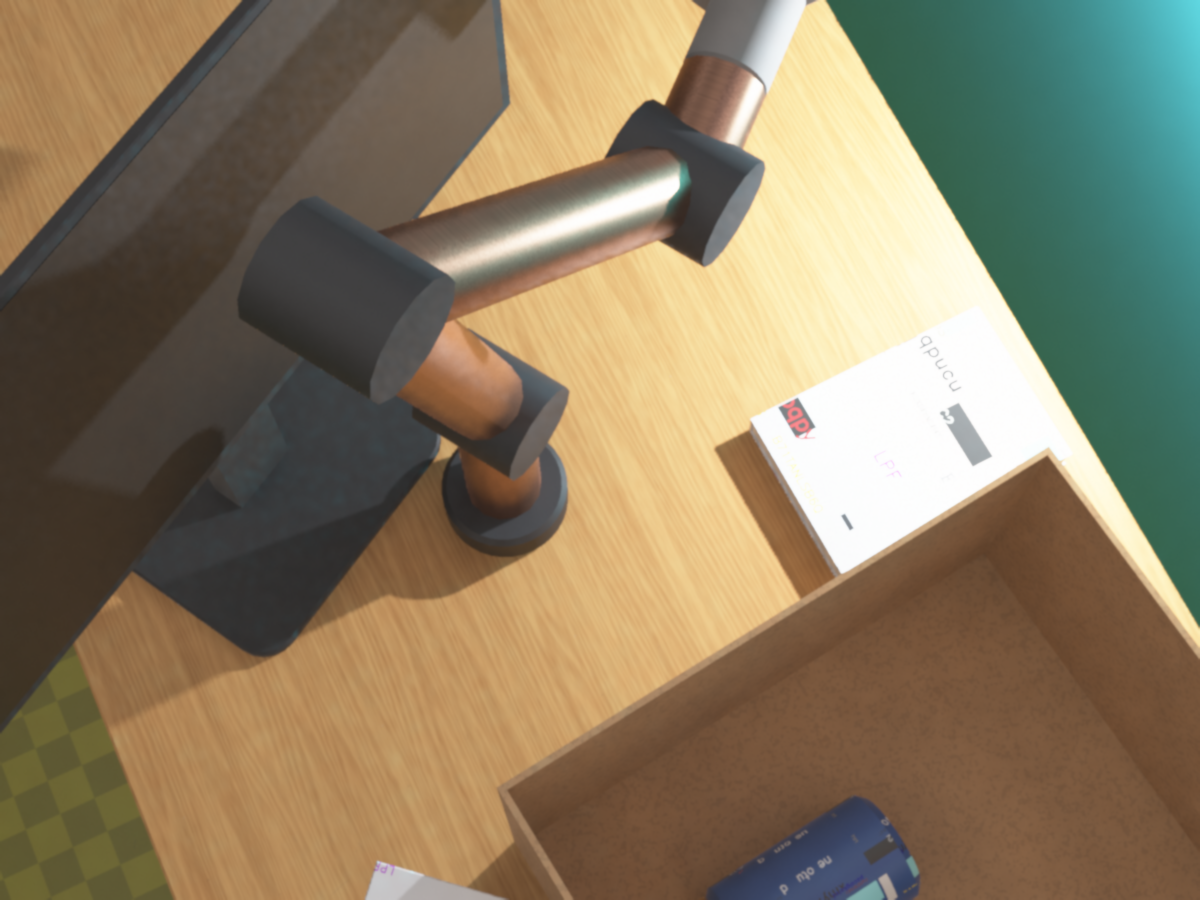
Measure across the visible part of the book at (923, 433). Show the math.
True size ≈ 19.6 cm
Opposite edges: (790, 500), (1026, 382)
Size in the image = √((1026 − 790)² + (500 − 382)²) = 264 px
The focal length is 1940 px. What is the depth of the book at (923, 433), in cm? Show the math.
Distance from the camera = focal length × true size / size in the image = 1940 × 19.6 / 264 = 144.0 cm
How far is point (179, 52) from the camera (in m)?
1.55
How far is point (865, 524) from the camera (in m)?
1.40
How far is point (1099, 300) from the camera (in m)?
1.93
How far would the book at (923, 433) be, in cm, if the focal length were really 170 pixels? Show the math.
Distance from the camera = focal length × true size / size in the image = 170 × 19.6 / 264 = 12.6 cm
